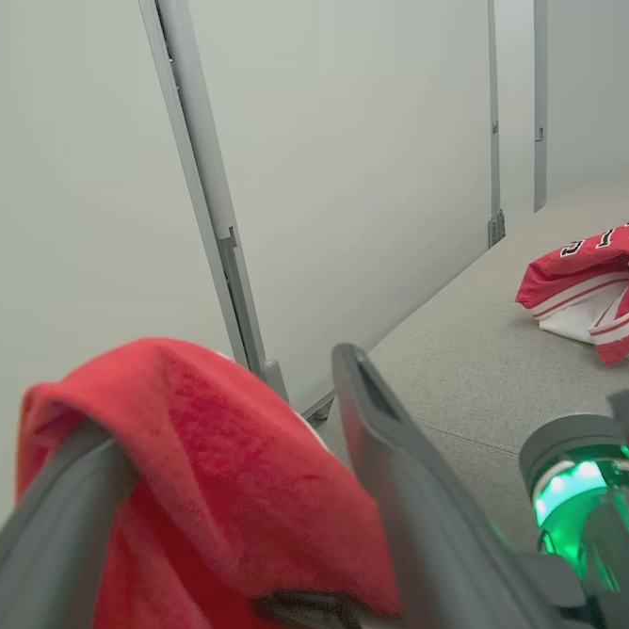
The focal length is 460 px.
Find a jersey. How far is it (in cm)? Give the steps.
Pixel: (618, 278)
Edge pixels: (615, 227), (624, 360)
Span in the image = sqrt((624 - 615)^2 + (360 - 227)^2) = 133 px
Physical span ≈ 12.7 cm
Depth = focal length * physical span / span in the image = 460 * 12.7 / 133 = 43.9 cm
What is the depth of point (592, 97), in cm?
121.6
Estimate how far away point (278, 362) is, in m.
0.887
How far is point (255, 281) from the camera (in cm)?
80.7
